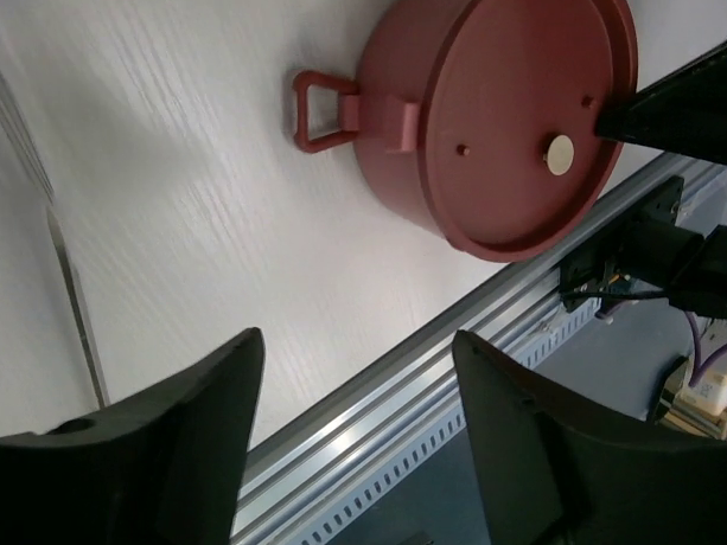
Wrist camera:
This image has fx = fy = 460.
**Question:** the depth at the point at (665, 93)?
**Answer:** 9.6 inches.

**Question:** Work out how far the point at (121, 448) is from the point at (663, 160).
**Answer:** 22.3 inches.

**Question:** how far is the point at (676, 56) from the point at (665, 93) in real life
**Answer:** 9.1 inches.

**Question:** So how far away from us is the point at (676, 56) in this picture?
**Answer:** 16.3 inches.

**Question:** Please tell me whether the point at (313, 106) or the point at (224, 389) is farther from the camera.
**Answer:** The point at (313, 106).

